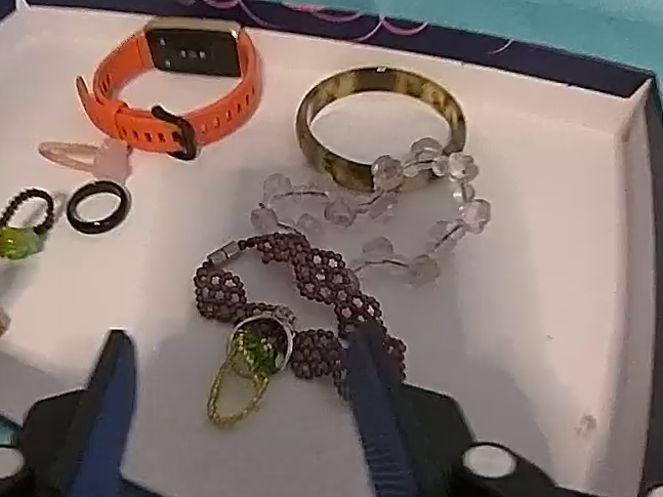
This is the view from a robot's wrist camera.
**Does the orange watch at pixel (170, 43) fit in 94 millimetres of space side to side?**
yes

